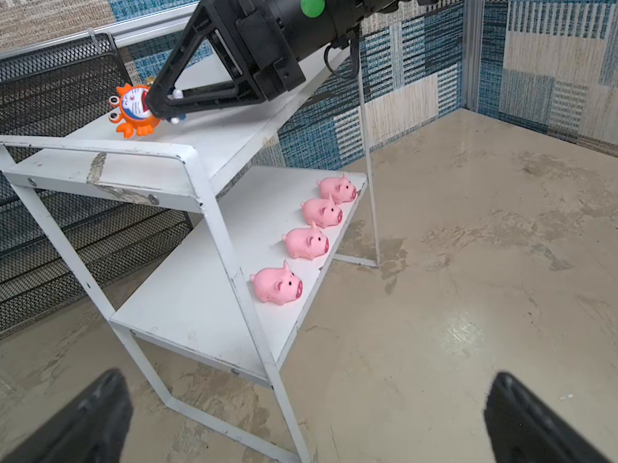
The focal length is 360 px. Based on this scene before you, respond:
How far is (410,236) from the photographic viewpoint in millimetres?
629

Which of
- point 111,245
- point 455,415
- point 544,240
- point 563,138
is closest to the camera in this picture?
point 455,415

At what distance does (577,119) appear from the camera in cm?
76.3

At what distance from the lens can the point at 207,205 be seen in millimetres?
203

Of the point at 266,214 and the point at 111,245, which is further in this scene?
the point at 111,245

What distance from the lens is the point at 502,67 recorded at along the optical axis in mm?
853

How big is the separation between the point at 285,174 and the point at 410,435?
34.3 centimetres

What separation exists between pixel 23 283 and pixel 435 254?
68.9cm

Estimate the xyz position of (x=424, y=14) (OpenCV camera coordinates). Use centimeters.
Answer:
(27.4, -48.3, 79.2)

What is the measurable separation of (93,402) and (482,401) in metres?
0.439

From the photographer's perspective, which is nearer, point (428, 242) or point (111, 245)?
point (428, 242)

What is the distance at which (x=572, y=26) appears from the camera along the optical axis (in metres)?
0.678

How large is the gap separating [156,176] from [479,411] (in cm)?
40.5

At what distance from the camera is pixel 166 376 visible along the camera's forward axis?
52.8cm

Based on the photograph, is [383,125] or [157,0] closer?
[157,0]

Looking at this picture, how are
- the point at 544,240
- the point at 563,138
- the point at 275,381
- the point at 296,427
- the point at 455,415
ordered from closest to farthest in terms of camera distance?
the point at 275,381, the point at 296,427, the point at 455,415, the point at 544,240, the point at 563,138

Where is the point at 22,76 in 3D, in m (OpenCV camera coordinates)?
(-0.391, -0.199, 0.474)

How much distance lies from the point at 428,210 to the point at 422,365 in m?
0.293

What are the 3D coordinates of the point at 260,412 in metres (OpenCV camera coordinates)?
(-0.059, 0.202, 0.466)

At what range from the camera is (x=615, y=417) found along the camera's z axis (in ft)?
1.271

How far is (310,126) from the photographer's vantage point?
78.5 centimetres

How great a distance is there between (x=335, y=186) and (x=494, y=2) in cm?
70.1

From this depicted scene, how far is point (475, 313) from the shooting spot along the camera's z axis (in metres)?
0.501
